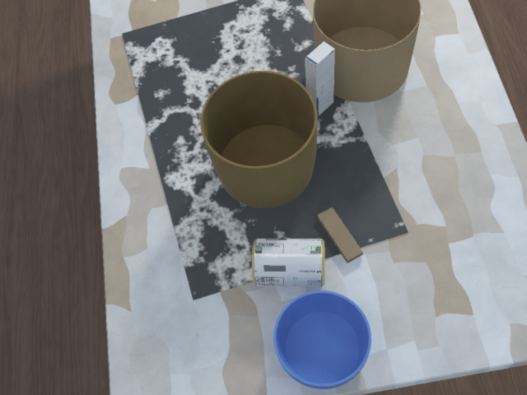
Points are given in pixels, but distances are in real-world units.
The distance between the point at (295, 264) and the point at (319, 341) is 0.125m.
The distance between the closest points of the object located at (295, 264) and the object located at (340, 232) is 0.026m.
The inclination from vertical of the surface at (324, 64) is 1 deg.
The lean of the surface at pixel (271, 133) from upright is 90 deg.
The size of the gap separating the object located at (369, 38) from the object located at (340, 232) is 0.223m.
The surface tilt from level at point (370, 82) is 88 deg.
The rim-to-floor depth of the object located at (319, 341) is 0.055m.
